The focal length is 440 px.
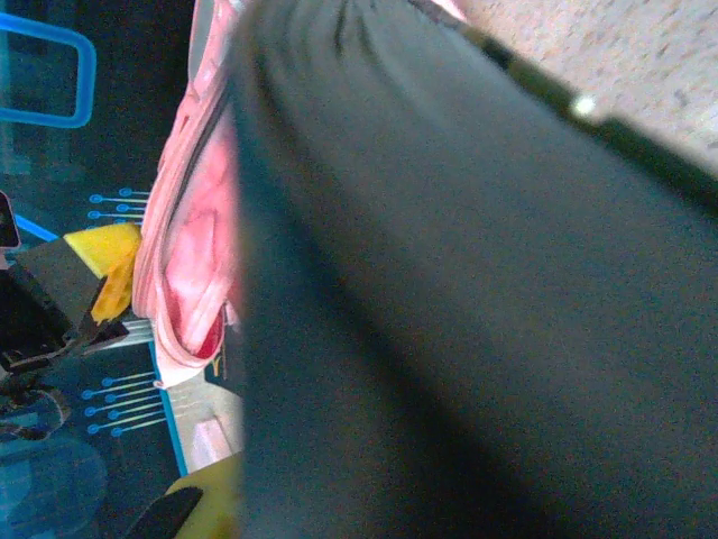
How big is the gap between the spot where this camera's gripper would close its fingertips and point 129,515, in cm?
94.2

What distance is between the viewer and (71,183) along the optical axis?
62.6 cm

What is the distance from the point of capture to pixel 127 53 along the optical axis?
51.2 centimetres

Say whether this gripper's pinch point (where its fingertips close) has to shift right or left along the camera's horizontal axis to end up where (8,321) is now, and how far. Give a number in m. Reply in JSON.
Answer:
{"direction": "left", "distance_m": 0.209}

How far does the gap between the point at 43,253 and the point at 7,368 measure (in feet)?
0.23

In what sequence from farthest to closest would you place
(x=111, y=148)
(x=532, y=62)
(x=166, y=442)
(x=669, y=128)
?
(x=166, y=442)
(x=111, y=148)
(x=532, y=62)
(x=669, y=128)

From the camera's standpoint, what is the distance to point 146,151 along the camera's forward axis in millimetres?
632

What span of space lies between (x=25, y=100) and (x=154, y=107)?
139 millimetres

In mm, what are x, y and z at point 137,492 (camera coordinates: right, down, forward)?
(-432, 423, 842)

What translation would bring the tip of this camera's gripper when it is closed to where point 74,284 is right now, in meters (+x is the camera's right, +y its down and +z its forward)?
(-0.174, -0.028, 0.169)

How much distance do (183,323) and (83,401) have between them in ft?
2.46

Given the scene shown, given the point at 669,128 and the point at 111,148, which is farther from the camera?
the point at 111,148

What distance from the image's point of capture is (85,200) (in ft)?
2.16

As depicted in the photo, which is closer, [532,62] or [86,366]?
[532,62]

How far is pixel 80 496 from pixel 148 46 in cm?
77.7

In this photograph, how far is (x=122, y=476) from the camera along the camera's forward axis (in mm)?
845

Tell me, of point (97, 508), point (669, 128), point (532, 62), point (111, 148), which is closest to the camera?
point (669, 128)

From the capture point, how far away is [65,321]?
0.865 feet

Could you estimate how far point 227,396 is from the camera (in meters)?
0.64

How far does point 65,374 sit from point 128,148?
1.803 ft

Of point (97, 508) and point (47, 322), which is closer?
point (47, 322)

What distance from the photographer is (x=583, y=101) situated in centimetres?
22.4

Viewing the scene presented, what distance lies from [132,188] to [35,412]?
17.52 inches

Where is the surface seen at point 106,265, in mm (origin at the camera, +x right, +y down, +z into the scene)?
(-155, -5, 266)

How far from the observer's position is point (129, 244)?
0.28m

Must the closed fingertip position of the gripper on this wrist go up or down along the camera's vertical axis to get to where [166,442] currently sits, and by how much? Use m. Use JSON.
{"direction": "down", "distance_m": 0.320}

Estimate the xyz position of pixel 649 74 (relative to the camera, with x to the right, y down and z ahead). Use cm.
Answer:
(13.4, -9.3, 20.2)
